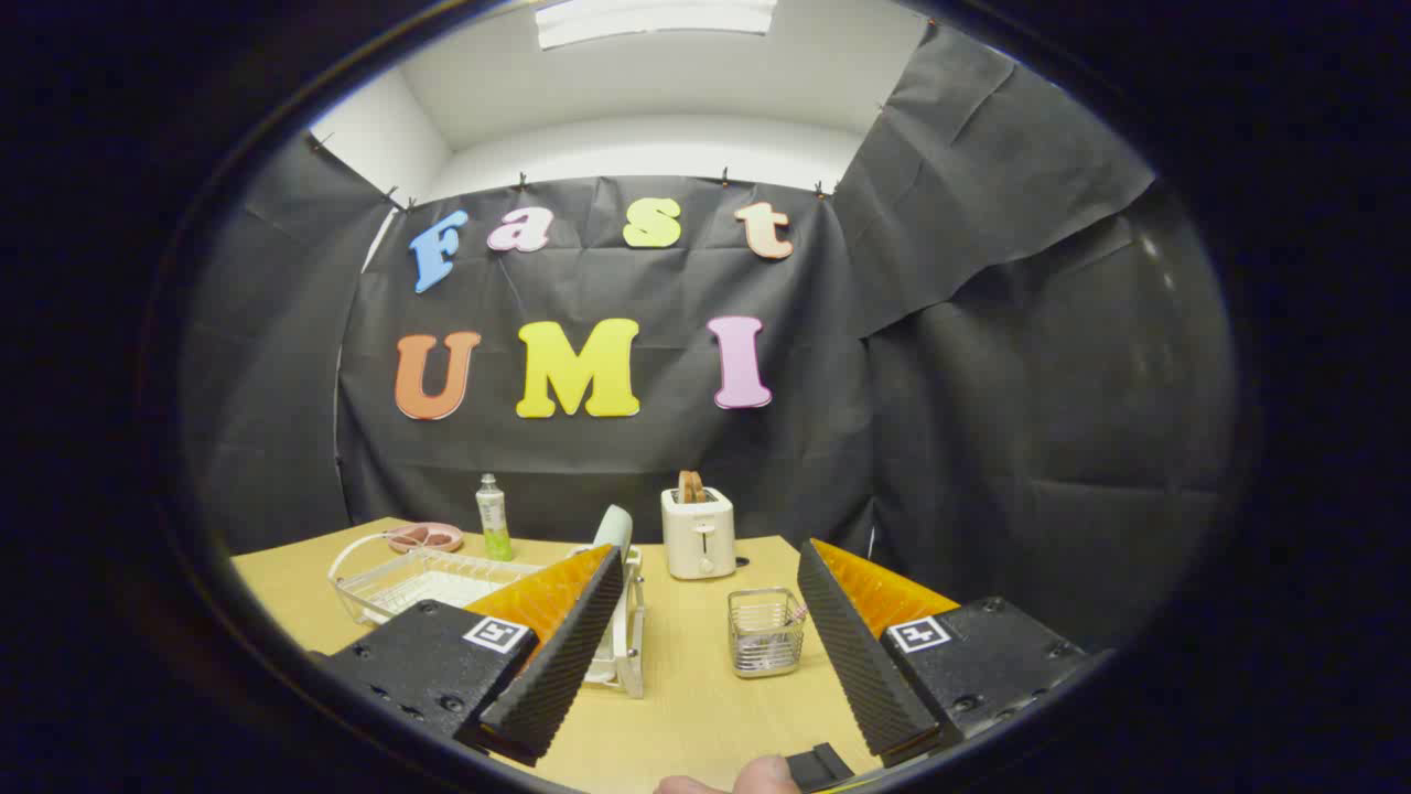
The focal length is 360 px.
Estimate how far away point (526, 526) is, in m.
0.83
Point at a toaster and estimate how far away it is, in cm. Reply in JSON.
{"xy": [698, 533], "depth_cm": 57.7}
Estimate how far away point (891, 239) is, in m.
0.82
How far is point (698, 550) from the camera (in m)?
0.57
